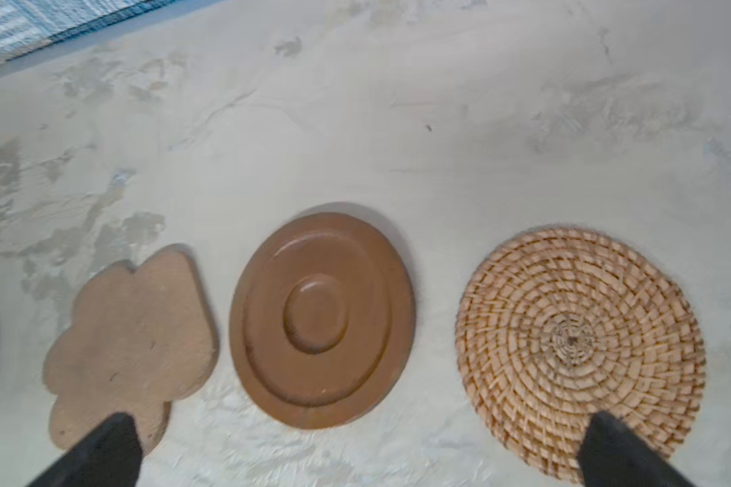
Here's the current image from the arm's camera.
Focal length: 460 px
**Is the fingertip distance to the rattan coaster near (577,336) shorter than 6.8cm? (Y/N)**
N

**tool tip to the wooden disc near (320,322), distance please
Answer in cm. Leave out the unit.**
16.6

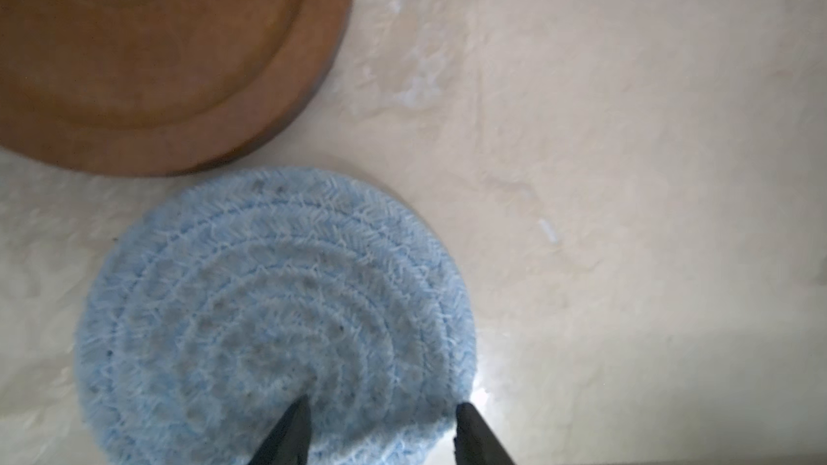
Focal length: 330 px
**Is the fingertip distance to the brown disc shorter than 6cm? (Y/N)**
N

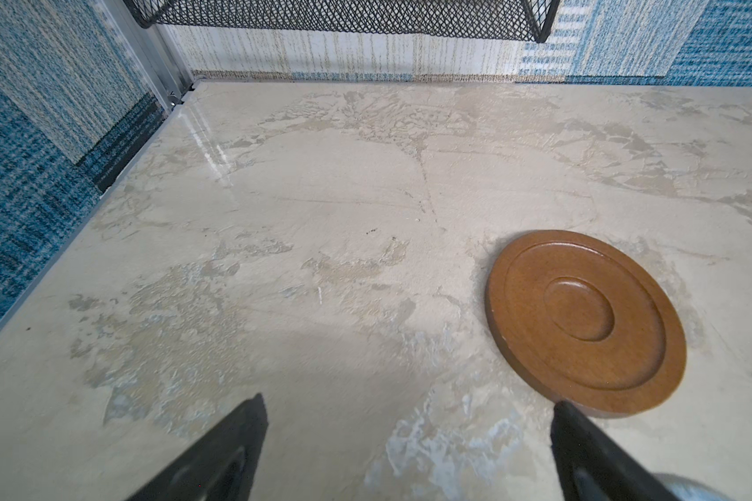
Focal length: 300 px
**Is the fingertip distance to the brown disc shorter than 21cm? (Y/N)**
Y

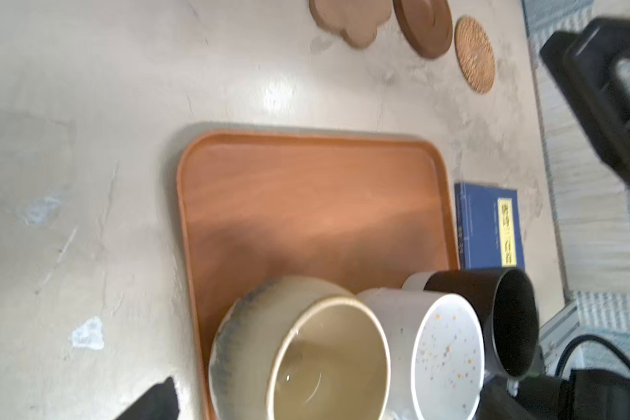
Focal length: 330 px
**Is the fingertip distance to the squat beige cup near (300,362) shorter than 6.7cm? (Y/N)**
N

